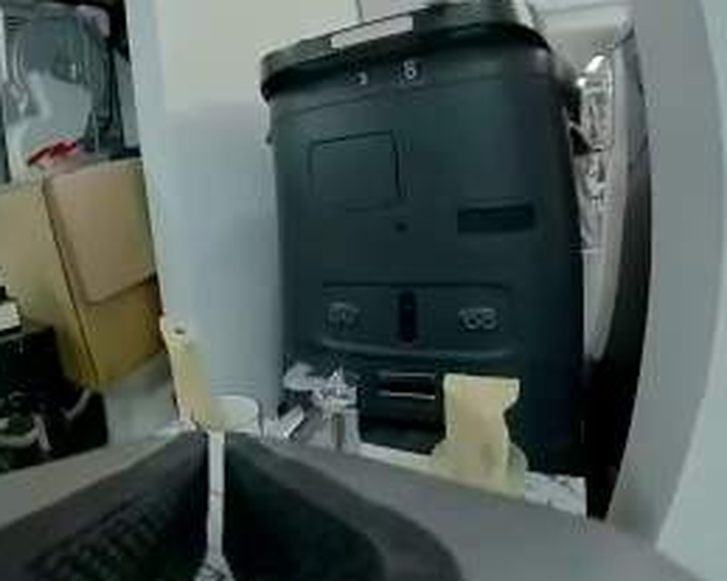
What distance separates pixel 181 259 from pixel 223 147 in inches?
10.83

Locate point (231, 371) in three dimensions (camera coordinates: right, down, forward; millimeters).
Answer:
(-293, 194, 949)

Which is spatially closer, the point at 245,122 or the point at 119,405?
the point at 245,122

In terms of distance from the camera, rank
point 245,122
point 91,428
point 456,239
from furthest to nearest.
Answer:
point 91,428 > point 245,122 > point 456,239

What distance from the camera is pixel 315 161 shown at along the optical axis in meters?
0.724

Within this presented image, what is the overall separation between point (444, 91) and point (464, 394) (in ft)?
1.700

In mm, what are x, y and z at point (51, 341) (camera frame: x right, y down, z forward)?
(-605, 125, 697)

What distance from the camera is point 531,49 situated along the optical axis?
61.6 centimetres

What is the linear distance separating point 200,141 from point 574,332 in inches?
30.89

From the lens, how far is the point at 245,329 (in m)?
0.986

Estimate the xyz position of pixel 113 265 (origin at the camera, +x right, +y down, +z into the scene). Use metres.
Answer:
(-0.480, -0.038, 0.728)

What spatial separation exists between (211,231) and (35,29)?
3.947 ft

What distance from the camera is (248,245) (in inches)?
38.19

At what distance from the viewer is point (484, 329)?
0.722 m

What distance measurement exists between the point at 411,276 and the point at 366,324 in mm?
119

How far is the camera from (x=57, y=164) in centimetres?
94.3

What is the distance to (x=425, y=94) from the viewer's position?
0.643m

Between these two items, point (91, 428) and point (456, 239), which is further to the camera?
point (91, 428)

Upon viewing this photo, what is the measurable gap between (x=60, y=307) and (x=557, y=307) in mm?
897

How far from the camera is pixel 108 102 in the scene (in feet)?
4.577

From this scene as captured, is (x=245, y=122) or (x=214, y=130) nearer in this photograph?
(x=214, y=130)

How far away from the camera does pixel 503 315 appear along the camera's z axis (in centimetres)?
71.1

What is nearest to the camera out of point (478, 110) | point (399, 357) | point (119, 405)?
point (478, 110)
